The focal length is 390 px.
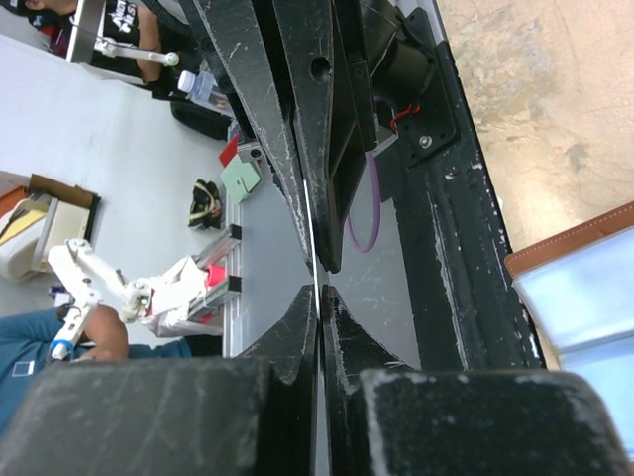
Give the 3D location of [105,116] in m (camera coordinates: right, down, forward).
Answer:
(-1.433, -0.833, 2.520)

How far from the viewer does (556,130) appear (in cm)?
31.3

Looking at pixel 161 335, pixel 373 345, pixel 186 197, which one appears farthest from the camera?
pixel 186 197

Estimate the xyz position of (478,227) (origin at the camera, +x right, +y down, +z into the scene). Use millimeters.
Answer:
(140, -15, 353)

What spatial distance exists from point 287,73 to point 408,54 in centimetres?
28.6

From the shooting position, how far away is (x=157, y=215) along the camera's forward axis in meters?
2.50

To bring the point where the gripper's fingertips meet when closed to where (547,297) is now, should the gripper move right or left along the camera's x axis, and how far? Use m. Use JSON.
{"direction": "right", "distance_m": 0.155}

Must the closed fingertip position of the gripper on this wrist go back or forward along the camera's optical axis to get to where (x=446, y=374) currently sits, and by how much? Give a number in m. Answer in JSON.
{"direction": "back", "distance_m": 0.116}

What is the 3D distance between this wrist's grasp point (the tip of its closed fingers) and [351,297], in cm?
32.7

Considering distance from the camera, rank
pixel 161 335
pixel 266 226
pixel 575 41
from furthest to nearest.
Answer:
pixel 161 335 → pixel 266 226 → pixel 575 41

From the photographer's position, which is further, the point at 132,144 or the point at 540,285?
the point at 132,144

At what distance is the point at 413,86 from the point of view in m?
0.42

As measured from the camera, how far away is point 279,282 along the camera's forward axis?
0.63 metres

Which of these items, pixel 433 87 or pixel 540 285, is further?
pixel 433 87

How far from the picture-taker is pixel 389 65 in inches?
15.35

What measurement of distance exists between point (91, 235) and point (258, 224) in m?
1.94

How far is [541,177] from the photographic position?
1.036 ft

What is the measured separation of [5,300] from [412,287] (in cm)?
240.6

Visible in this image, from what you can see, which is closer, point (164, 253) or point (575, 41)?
point (575, 41)

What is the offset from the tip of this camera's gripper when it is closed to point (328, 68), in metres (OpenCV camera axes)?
(0.003, -0.087, 0.003)

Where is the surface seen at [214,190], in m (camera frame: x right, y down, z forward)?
(-0.753, -0.363, 2.657)

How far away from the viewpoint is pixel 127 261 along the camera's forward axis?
7.546 feet

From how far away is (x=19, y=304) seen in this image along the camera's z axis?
6.701 feet

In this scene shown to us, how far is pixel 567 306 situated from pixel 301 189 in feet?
0.69

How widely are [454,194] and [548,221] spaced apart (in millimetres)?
95

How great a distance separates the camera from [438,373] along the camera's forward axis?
34 millimetres

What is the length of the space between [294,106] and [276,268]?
19.56 inches
